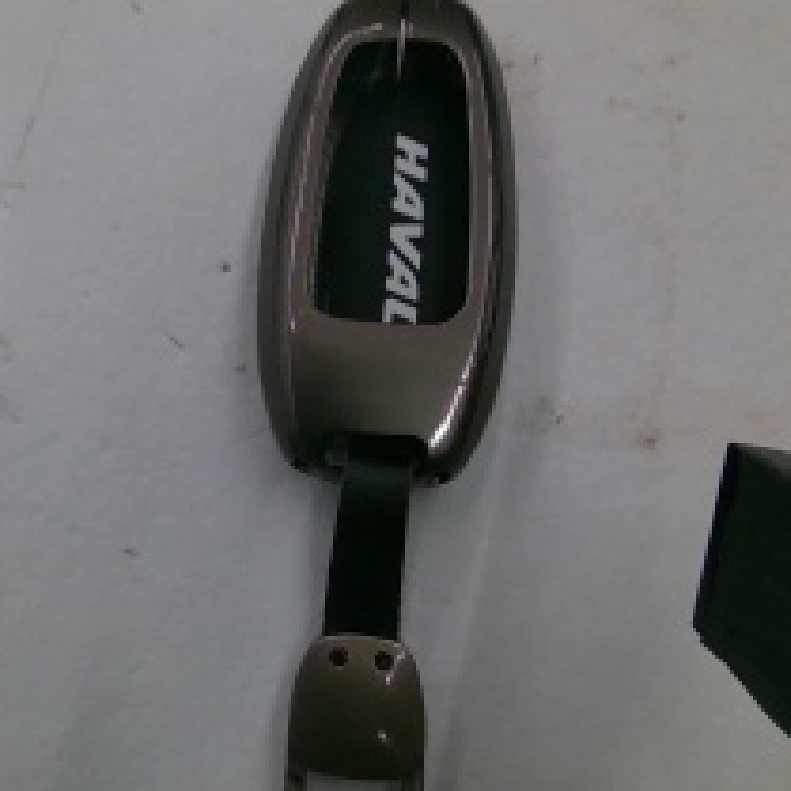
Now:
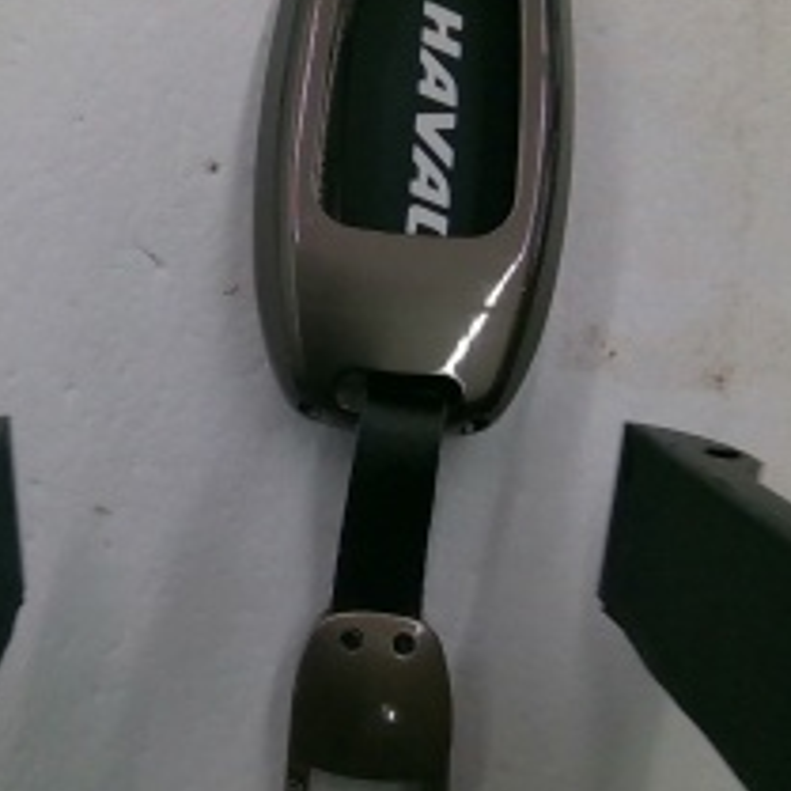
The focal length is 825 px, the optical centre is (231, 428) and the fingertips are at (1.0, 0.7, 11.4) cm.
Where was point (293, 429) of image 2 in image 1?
[291, 483]
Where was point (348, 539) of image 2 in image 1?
[335, 574]
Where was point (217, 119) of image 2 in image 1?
[229, 229]
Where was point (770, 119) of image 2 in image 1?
[685, 227]
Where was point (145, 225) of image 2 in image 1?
[169, 315]
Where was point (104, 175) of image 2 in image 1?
[135, 275]
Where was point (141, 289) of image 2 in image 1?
[165, 367]
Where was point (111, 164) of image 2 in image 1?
[141, 266]
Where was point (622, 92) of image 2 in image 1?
[563, 205]
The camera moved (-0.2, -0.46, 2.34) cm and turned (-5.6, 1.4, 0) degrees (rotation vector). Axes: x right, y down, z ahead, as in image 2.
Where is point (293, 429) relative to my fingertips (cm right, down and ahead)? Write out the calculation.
Match in image 1: (291, 483)
Lens distortion: small
Corrected for the turn = (291, 483) rotated by (5.6, -1.4, 0) degrees = (271, 402)
Parallax in y = 402 − 429 = -27 px
Pixels from centre = 402 − 428 = -26 px
Depth = (focal length × move down − pixels from centre × move ahead) ÷ parallax = (825 × (-0.46) − (-26) × 2.34) ÷ (-27) = (-379.5 − (-60.84)) ÷ (-27) = -318.66 ÷ (-27) = 11.8 cm
Right of the camera = (x − centre x) × depth ÷ focal length = (293 − 231) × 11.8 ÷ 825 = 0.9 cm
Down from the camera = (y − centre y) × depth ÷ focal length = (429 − 428) × 11.8 ÷ 825 = 0.0 cm
Offset = (right, down, depth) − fingertips = (0.9, 0.0, 11.8) − (1.0, 0.7, 11.4) = (-0.1, -0.7, 0.4) cm
If I closed now, would that point be between the fingertips? maybe
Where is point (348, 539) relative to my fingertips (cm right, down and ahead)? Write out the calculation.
Match in image 1: (335, 574)
Lens distortion: small
Corrected for the turn = (335, 574) rotated by (5.6, -1.4, 0) degrees = (313, 492)
Parallax in y = 492 − 539 = -47 px
Pixels from centre = 492 − 428 = 64 px
Depth = (focal length × move down − pixels from centre × move ahead) ÷ parallax = (825 × (-0.46) − 64 × 2.34) ÷ (-47) = (-379.5 − 149.76) ÷ (-47) = -529.26 ÷ (-47) = 11.3 cm
Right of the camera = (x − centre x) × depth ÷ focal length = (348 − 231) × 11.3 ÷ 825 = 1.6 cm
Down from the camera = (y − centre y) × depth ÷ focal length = (539 − 428) × 11.3 ÷ 825 = 1.5 cm
Offset = (right, down, depth) − fingertips = (1.6, 1.5, 11.3) − (1.0, 0.7, 11.4) = (0.6, 0.8, -0.1) cm
If I closed now, would that point be between the fingertips? yes
